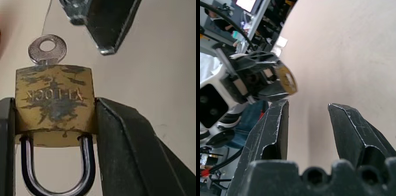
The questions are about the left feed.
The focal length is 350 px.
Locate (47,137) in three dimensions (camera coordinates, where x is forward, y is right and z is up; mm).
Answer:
(95, -14, -11)

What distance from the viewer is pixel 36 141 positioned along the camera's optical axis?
97 mm

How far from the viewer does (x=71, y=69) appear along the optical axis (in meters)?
0.10

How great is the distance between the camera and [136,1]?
0.404 ft

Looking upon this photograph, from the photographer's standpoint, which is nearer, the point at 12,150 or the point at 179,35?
the point at 12,150

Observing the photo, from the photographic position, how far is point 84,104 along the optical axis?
0.320 feet

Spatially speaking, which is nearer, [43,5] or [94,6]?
[94,6]

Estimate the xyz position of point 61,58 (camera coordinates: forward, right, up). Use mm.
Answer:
(107, -12, 12)

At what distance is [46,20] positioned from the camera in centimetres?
42.9

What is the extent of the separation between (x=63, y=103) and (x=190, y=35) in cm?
15.3

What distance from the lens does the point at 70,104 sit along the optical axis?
96 mm

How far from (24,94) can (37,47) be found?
0.02 m

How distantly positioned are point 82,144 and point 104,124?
0.033ft

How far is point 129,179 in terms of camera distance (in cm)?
7.1

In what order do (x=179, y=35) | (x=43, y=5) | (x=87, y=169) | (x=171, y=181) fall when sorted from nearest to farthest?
(x=171, y=181), (x=87, y=169), (x=179, y=35), (x=43, y=5)

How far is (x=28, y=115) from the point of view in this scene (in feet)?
0.31

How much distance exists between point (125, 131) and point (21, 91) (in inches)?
1.38

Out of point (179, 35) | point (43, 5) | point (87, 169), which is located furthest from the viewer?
point (43, 5)

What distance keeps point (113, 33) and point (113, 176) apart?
0.06 metres

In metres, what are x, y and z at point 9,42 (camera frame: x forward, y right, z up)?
(0.507, -0.134, 0.084)

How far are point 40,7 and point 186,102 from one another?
32.1 cm

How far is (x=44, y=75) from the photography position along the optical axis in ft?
0.33
